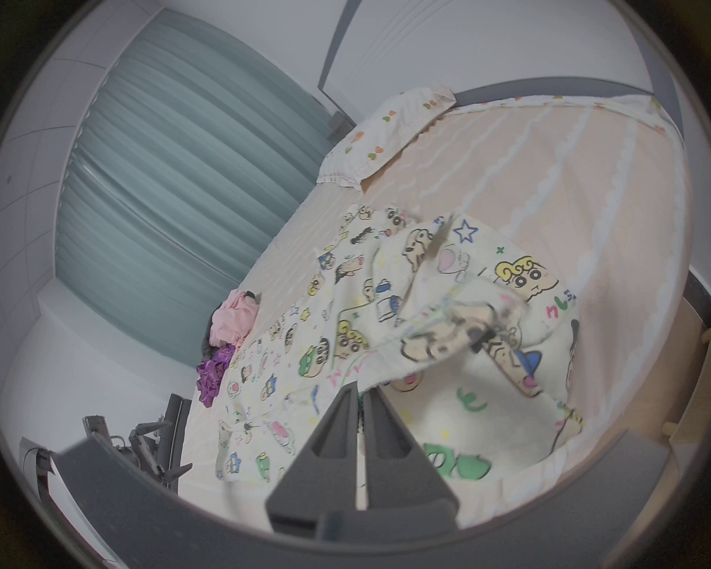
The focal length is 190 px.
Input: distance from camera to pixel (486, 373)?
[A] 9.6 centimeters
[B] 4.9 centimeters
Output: [A]
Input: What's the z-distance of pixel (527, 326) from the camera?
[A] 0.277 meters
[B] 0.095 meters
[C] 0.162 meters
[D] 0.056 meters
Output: [B]
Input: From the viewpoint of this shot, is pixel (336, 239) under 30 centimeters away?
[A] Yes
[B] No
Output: [B]
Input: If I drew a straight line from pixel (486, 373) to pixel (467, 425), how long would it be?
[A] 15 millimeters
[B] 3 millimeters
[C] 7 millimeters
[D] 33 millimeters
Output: [D]
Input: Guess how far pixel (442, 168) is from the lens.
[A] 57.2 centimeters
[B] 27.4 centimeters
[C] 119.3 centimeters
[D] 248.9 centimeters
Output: [B]
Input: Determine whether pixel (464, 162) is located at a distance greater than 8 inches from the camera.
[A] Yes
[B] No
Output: [A]
